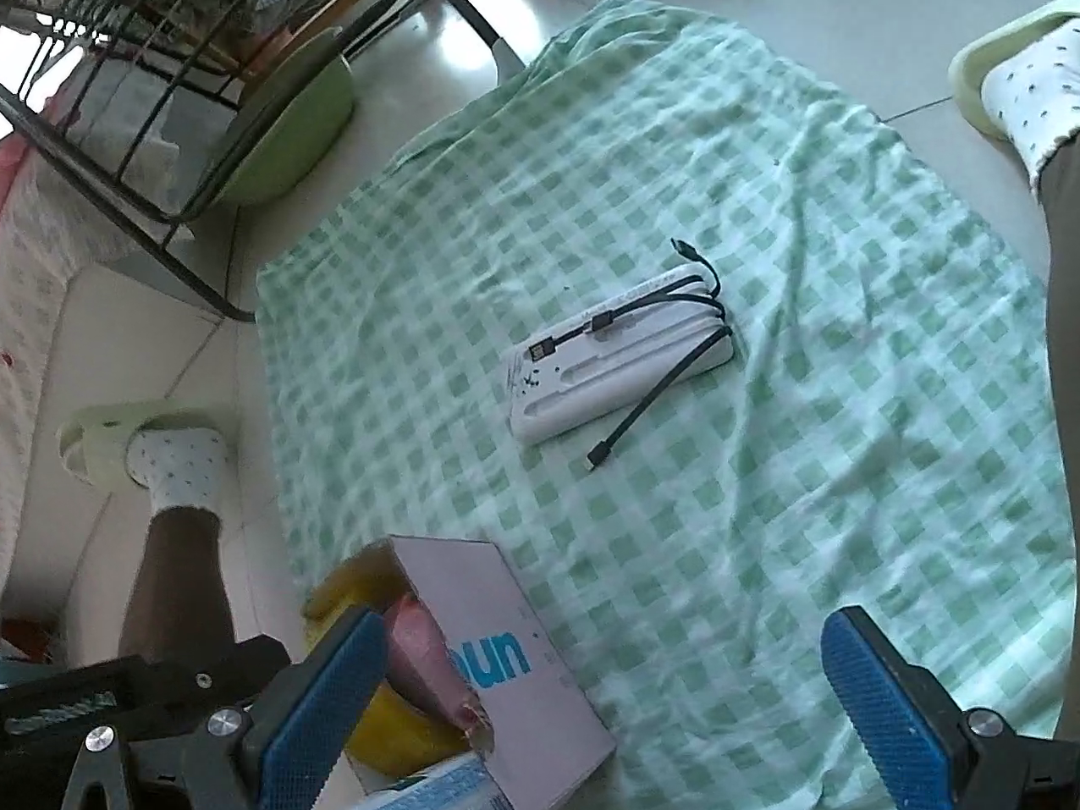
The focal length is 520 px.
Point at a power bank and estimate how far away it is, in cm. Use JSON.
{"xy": [619, 370], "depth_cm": 29.5}
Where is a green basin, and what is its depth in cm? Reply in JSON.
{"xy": [293, 126], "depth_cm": 48.4}
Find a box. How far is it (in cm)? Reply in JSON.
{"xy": [513, 659], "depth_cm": 25.0}
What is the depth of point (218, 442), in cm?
45.6
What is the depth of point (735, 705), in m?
0.25
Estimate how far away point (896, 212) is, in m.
0.26
